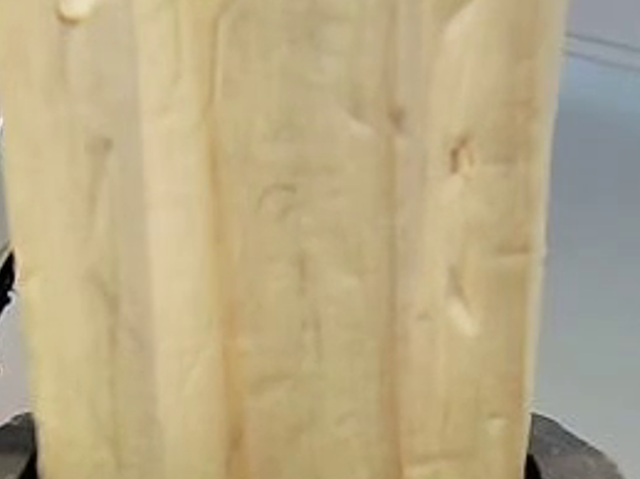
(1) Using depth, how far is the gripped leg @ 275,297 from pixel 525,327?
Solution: 0.9in.
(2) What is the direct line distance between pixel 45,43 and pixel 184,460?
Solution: 1.4in.
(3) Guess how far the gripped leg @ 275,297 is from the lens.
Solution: 2.4in.
